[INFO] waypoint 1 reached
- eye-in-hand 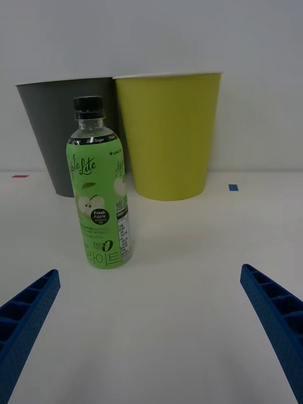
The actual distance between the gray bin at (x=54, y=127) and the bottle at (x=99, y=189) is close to 10.1 inches.
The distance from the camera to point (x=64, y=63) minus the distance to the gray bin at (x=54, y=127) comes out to 4.9 inches.
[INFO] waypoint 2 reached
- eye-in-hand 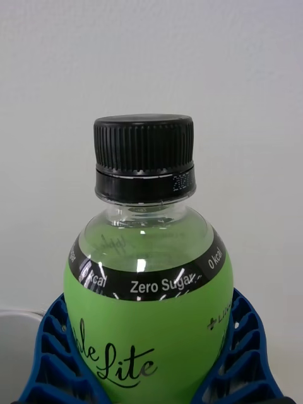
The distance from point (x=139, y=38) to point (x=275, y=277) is 8.5 inches.
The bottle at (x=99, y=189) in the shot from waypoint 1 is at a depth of 10.7 inches.
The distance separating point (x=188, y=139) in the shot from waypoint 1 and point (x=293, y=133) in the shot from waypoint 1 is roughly 12.0 inches.
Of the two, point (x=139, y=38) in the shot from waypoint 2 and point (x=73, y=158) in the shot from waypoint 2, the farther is point (x=73, y=158) in the shot from waypoint 2.
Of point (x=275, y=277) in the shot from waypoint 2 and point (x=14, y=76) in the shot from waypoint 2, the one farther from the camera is point (x=275, y=277) in the shot from waypoint 2.
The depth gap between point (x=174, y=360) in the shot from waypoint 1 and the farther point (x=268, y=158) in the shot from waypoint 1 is 15.6 inches.
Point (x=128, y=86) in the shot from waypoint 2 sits 6.8 inches from the camera.
